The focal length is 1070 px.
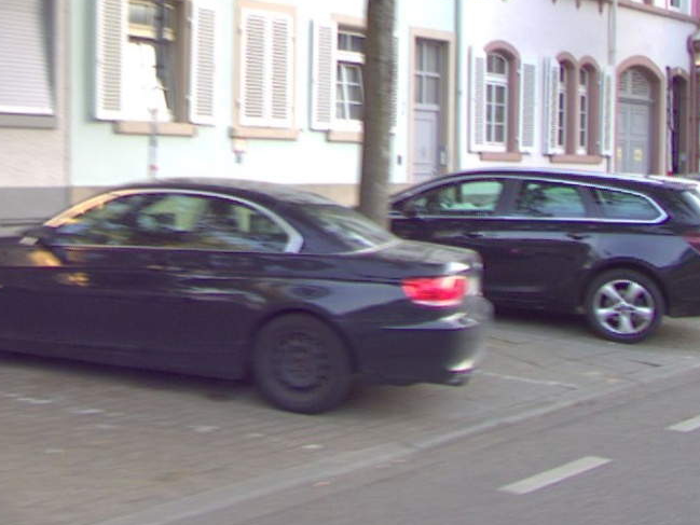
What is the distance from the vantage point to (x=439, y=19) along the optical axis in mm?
18658

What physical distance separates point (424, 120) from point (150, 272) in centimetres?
1244

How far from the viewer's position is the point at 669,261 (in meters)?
10.6

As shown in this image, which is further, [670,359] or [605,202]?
[605,202]

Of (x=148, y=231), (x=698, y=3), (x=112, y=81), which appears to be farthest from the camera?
(x=698, y=3)

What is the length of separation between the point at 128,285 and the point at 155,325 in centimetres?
31

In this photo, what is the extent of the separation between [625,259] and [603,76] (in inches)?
539

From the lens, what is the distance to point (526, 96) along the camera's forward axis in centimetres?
2115

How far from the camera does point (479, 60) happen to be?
19.6 metres

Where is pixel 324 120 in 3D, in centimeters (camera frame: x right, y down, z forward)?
(-41, -205, 1626)

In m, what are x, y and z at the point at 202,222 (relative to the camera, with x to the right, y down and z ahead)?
(-0.99, -0.25, 7.17)

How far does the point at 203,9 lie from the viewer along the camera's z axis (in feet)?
46.1

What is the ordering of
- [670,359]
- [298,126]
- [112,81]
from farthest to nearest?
1. [298,126]
2. [112,81]
3. [670,359]

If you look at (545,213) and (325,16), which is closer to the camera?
(545,213)

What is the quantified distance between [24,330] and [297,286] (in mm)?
2009

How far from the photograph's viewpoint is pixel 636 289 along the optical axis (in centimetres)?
1128

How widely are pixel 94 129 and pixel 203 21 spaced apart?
235cm

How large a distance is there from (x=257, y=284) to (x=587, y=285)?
480cm

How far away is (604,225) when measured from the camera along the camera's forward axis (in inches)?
419

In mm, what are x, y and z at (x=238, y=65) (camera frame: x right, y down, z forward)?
(-1519, -2614, 14745)

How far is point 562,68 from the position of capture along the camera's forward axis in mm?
22029

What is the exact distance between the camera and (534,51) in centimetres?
2119

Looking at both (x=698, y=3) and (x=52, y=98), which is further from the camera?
(x=698, y=3)
